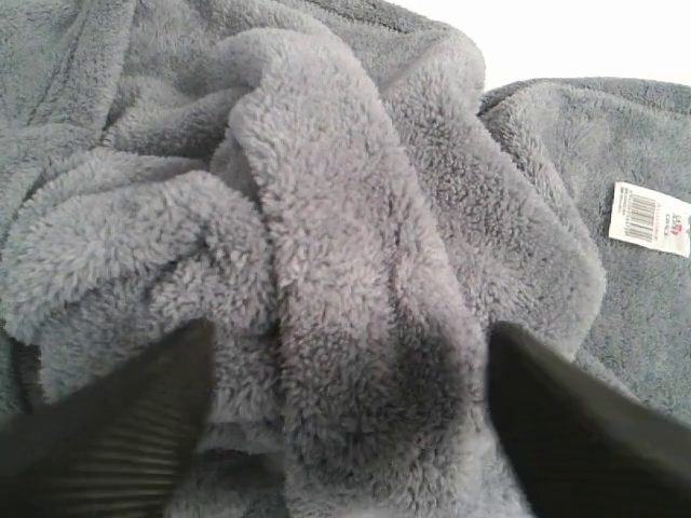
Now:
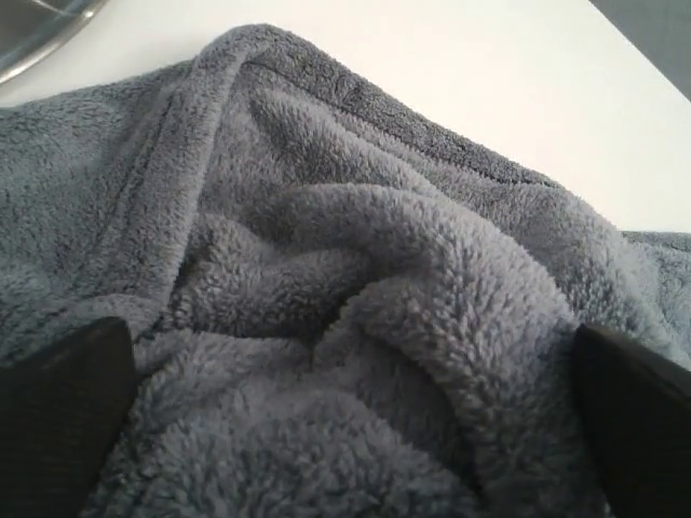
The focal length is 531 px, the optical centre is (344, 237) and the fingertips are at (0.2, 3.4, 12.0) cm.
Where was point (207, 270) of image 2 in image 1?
[129, 111]
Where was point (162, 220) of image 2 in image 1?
[91, 69]
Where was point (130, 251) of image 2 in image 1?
[67, 95]
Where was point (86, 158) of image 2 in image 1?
[42, 38]
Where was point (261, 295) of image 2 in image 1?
[167, 124]
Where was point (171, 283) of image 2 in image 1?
[100, 118]
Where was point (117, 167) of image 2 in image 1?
[64, 41]
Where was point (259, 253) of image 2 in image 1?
[175, 100]
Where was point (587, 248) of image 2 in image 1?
[424, 59]
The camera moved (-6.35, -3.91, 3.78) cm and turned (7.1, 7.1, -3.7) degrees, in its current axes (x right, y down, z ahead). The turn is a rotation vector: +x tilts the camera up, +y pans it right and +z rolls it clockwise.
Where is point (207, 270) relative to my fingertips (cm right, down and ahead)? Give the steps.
Match in image 1: (129, 111)
Lens distortion: small
Corrected for the turn = (129, 111) rotated by (-7.1, -7.1, 3.7) degrees = (61, 157)
Disparity in x = 61 − 207 = -146 px
Pixels from centre = 61 − 344 = -283 px
Depth = (focal length × move right − pixels from centre × move ahead) / disparity = (531 × (-6.35) − (-283) × 3.78) / (-146) = (-3371.85 − (-1069.74)) / (-146) = -2302.11 / (-146) = 15.8 cm
Right of the camera = (x − centre x) × depth / focal length = (207 − 344) × 15.8 / 531 = -4.1 cm
Down from the camera = (y − centre y) × depth / focal length = (270 − 237) × 15.8 / 531 = 1.0 cm
From the fingertips = (right, down, depth) − fingertips = (-4.1, 1.0, 15.8) − (0.2, 3.4, 12.0) = (-4.3, -2.4, 3.8) cm
If I closed now, would that point be between the fingertips? no
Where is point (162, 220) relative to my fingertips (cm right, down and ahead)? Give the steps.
Match in image 1: (91, 69)
Lens distortion: small
Corrected for the turn = (91, 69) rotated by (-7.1, -7.1, 3.7) degrees = (25, 112)
Disparity in x = 25 − 162 = -137 px
Pixels from centre = 25 − 344 = -319 px
Depth = (focal length × move right − pixels from centre × move ahead) / disparity = (531 × (-6.35) − (-319) × 3.78) / (-137) = (-3371.85 − (-1205.82)) / (-137) = -2166.03 / (-137) = 15.8 cm
Right of the camera = (x − centre x) × depth / focal length = (162 − 344) × 15.8 / 531 = -5.4 cm
Down from the camera = (y − centre y) × depth / focal length = (220 − 237) × 15.8 / 531 = -0.5 cm
From the fingertips = (right, down, depth) − fingertips = (-5.4, -0.5, 15.8) − (0.2, 3.4, 12.0) = (-5.6, -3.9, 3.8) cm
If I closed now, would that point be between the fingertips? no
